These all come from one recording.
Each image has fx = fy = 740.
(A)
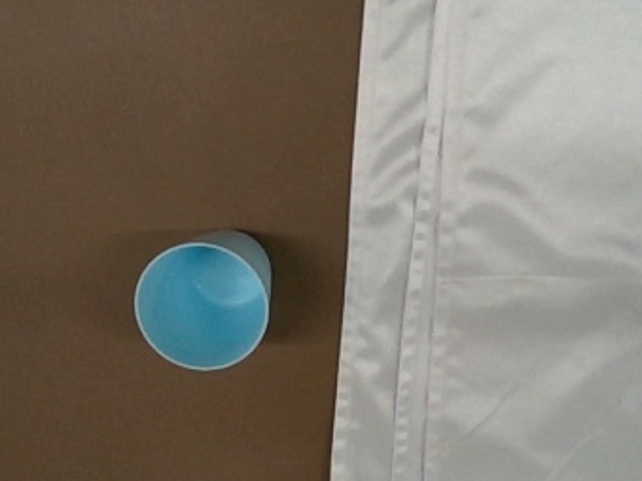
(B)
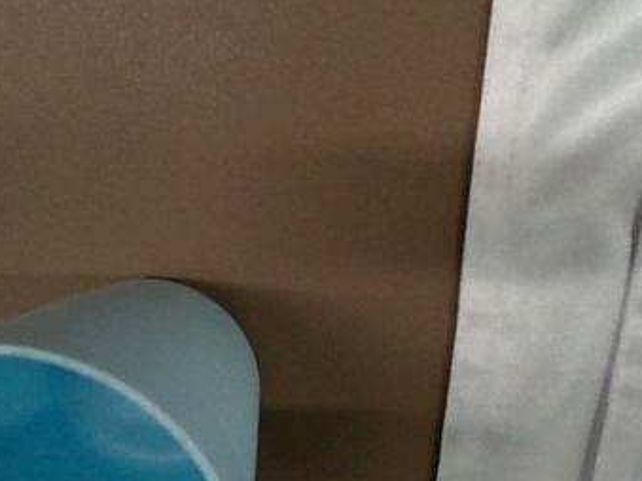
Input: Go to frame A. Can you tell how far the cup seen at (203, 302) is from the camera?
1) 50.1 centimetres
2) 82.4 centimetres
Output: 1
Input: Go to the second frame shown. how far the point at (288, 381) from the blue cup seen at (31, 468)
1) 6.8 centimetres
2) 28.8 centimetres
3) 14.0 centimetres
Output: 1
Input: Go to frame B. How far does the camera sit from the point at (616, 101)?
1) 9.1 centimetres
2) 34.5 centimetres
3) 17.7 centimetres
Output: 3
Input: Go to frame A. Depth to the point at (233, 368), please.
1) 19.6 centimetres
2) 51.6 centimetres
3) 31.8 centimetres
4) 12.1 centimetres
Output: 2
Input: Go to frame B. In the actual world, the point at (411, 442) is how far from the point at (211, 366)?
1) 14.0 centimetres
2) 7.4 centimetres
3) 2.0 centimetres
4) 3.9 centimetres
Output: 2
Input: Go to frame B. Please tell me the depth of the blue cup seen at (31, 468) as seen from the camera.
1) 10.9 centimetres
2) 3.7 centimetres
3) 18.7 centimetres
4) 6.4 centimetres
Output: 3
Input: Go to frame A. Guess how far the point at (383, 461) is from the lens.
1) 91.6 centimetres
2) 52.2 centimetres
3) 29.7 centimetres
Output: 2
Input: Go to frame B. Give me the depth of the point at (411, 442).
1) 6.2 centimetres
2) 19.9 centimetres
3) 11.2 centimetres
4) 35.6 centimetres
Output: 2
